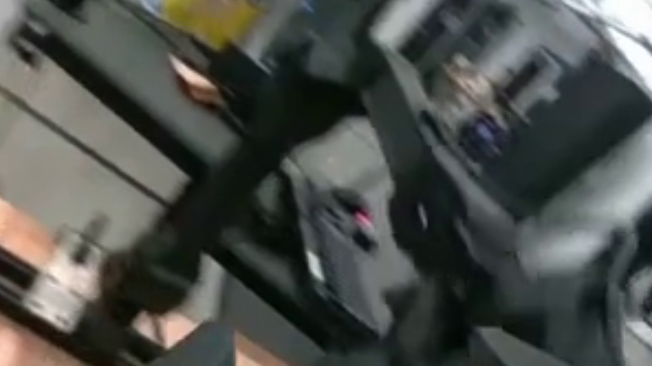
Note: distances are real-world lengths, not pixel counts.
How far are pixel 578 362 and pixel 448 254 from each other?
9.6 centimetres

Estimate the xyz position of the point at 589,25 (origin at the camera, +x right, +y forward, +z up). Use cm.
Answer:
(166.3, 466.0, 99.1)

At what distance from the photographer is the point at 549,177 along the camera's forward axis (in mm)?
4165

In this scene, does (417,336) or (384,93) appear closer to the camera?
(417,336)

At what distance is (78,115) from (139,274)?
8.608ft

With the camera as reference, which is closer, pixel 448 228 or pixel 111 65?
pixel 448 228

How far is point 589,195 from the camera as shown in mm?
4435

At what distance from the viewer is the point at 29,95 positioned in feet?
9.79

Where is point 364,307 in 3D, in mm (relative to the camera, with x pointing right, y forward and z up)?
(61, 1140, -201)

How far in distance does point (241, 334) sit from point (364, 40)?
0.54 meters

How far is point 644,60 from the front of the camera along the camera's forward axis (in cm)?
438.5

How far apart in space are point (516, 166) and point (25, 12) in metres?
3.53

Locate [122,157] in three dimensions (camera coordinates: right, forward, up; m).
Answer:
(-0.901, 3.124, 0.109)

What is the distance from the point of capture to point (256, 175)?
2.217 ft

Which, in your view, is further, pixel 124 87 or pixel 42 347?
pixel 124 87

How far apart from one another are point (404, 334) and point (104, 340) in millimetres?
450

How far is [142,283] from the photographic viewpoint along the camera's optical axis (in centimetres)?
71.0

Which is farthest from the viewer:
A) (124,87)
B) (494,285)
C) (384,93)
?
(124,87)

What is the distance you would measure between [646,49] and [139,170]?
310.0 centimetres

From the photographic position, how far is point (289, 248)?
1164 mm

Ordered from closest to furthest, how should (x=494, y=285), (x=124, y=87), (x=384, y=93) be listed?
(x=494, y=285) < (x=384, y=93) < (x=124, y=87)

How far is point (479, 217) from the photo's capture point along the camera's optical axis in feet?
1.39

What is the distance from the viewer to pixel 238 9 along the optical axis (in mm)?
1437
